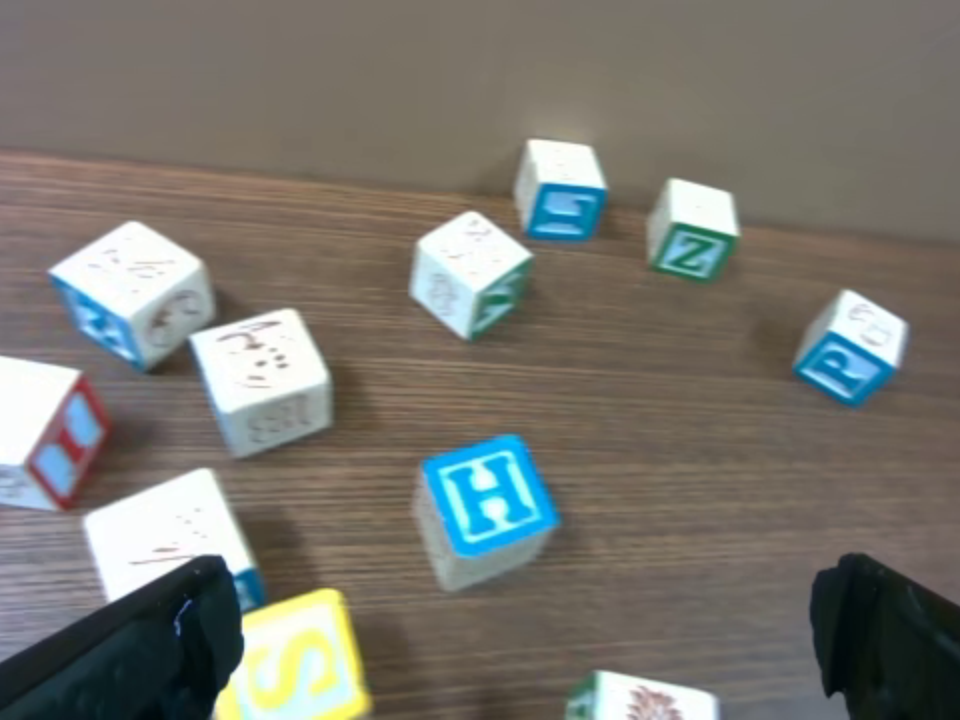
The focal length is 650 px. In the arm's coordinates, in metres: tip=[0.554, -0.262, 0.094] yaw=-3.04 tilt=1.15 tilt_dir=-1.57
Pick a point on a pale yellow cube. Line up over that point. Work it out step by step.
Pale yellow cube: at (297, 661)
Going straight down, the gripper lands: below the picture
Gap right in the picture ≈ -0.038 m
Gap up in the picture ≈ 0.004 m
Picture right, in the arm's axes = (cos(yaw), sin(yaw)) = (cos(-3.04), sin(-3.04)) = (-0.995, -0.101)
Picture up, in the arm's axes = (-sin(yaw), cos(yaw)) = (0.101, -0.995)
Move = gap right · picture right + gap up · picture up = -0.038 · (-0.995, -0.101) + 0.004 · (0.101, -0.995) = (0.038, 0.000) m
Goal = tip + move = (0.554, -0.262) + (0.038, 0.000) = (0.592, -0.262) m
Distance to move = √(0.038² + 0.000²) = 0.038 m
Already lined up (within 0.02 m)? 0.038 ≥ 0.02, so no
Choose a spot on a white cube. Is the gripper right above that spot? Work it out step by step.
White cube: at (167, 531)
Going straight down, the gripper lands: below the picture
Gap right in the picture ≈ -0.074 m
Gap up in the picture ≈ 0.031 m
Picture right, in the arm's axes = (cos(yaw), sin(yaw)) = (cos(-3.04), sin(-3.04)) = (-0.995, -0.101)
Picture up, in the arm's axes = (-sin(yaw), cos(yaw)) = (0.101, -0.995)
Move = gap right · picture right + gap up · picture up = -0.074 · (-0.995, -0.101) + 0.031 · (0.101, -0.995) = (0.077, -0.023) m
Goal = tip + move = (0.554, -0.262) + (0.077, -0.023) = (0.631, -0.285) m
Distance to move = √(0.077² + (-0.023)²) = 0.080 m
Lined up (within 0.02 m)? 0.080 ≥ 0.02, so no
